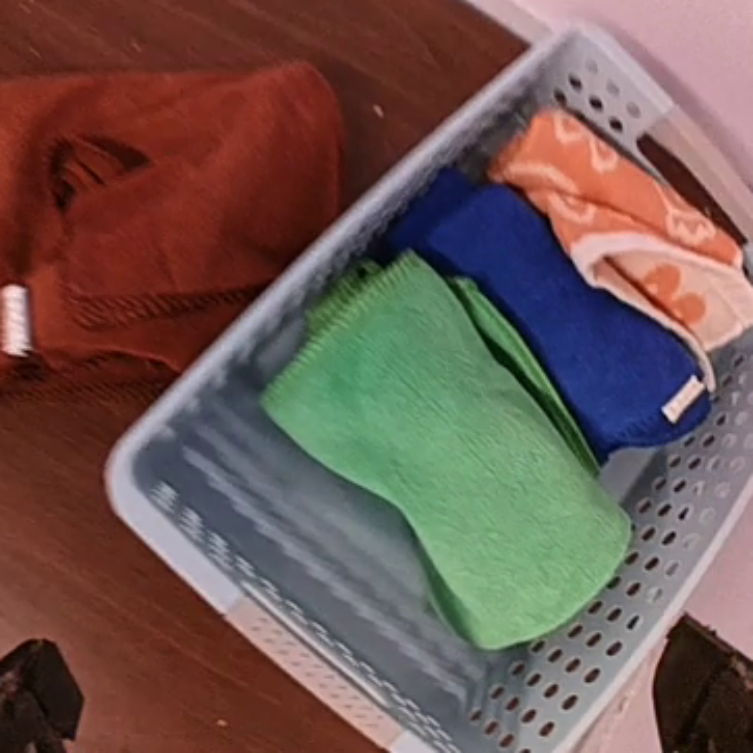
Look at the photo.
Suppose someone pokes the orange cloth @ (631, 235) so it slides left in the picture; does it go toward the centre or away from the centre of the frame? Toward the centre
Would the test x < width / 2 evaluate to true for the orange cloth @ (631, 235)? No
